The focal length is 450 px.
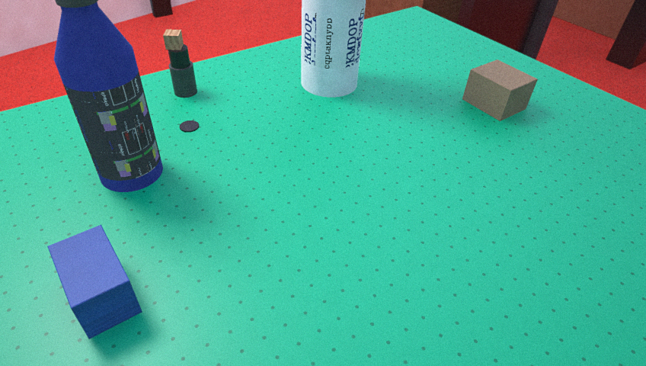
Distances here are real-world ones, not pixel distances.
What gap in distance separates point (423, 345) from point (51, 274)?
11.63 inches

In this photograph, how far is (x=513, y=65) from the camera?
669 mm

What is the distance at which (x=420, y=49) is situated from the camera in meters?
0.695

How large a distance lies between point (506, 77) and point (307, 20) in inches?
9.88

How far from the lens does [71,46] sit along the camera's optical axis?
341 millimetres

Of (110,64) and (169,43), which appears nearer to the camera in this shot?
(110,64)

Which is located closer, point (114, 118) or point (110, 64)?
point (110, 64)

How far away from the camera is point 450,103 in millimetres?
579

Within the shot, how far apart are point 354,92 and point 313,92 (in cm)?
5.5

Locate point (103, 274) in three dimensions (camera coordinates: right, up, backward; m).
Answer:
(-0.153, -0.063, -0.311)

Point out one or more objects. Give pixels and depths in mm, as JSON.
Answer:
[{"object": "box", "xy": [499, 89], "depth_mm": 535}, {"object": "cylinder", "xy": [179, 58], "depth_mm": 530}, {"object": "block", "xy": [94, 280], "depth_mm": 306}]

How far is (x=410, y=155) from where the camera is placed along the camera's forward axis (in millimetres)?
492

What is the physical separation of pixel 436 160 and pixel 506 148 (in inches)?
3.57

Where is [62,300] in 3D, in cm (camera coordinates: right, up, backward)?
(-19.8, -8.9, -34.0)

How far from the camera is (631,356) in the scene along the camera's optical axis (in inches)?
12.78

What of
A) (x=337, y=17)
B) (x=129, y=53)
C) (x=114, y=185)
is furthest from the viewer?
(x=337, y=17)

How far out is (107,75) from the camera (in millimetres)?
354

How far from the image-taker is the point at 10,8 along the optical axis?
2264mm
